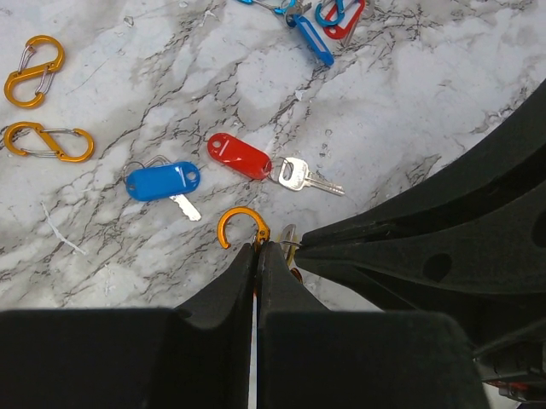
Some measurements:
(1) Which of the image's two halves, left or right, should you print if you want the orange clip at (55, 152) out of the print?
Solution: right
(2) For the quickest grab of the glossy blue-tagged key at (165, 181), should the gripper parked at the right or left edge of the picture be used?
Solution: left
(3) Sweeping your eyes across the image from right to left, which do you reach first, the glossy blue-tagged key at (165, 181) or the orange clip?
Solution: the glossy blue-tagged key
